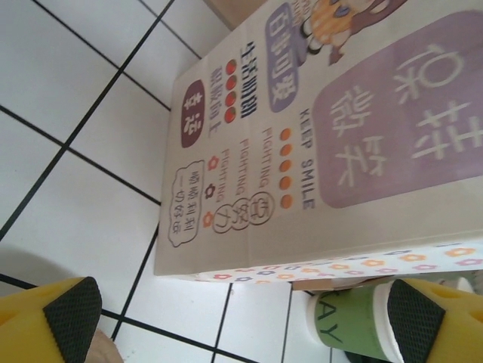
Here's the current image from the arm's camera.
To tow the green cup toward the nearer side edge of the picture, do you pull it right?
Yes
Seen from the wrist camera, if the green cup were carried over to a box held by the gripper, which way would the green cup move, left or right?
Left
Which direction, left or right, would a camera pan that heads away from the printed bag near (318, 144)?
Left
